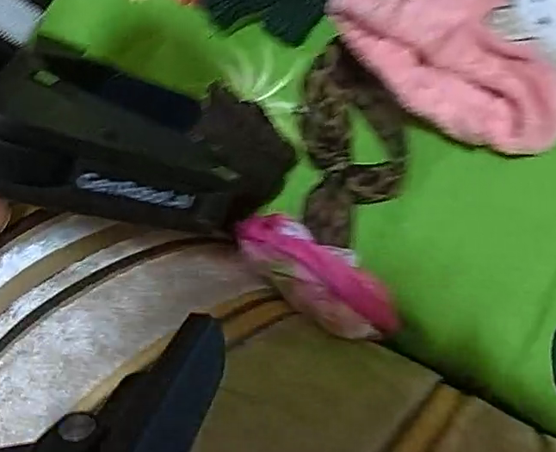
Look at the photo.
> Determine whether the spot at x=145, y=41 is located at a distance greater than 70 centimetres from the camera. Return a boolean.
false
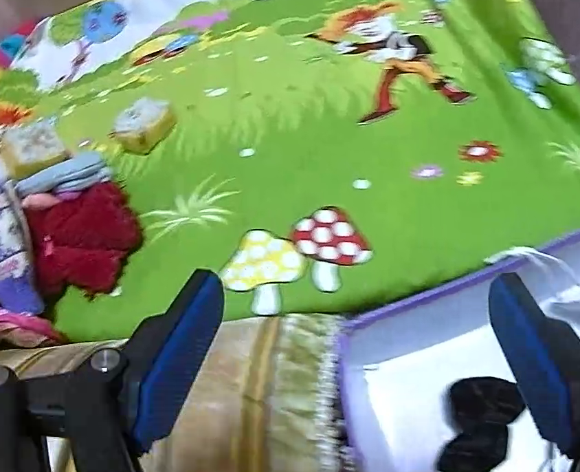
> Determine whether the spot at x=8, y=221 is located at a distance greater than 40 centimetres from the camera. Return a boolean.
false
